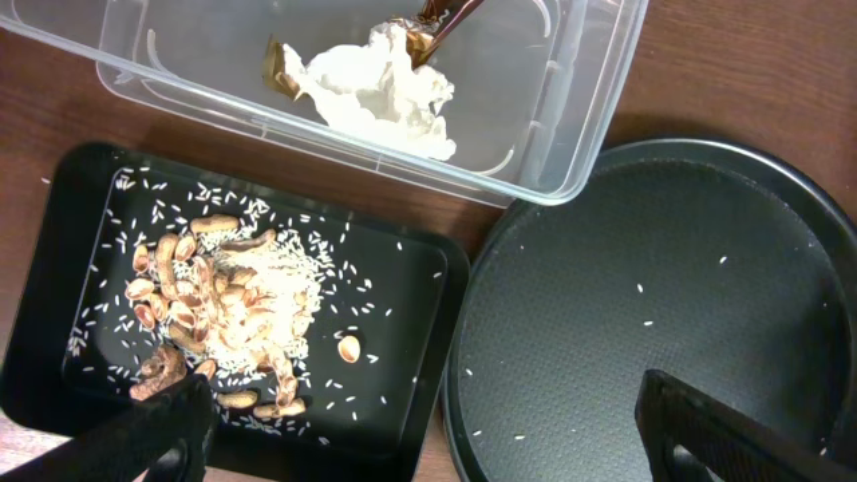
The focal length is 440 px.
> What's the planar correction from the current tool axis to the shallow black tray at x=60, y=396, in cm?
Left: 25.9 centimetres / down: 15.9 centimetres
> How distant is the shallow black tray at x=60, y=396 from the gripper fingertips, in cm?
About 33.9 centimetres
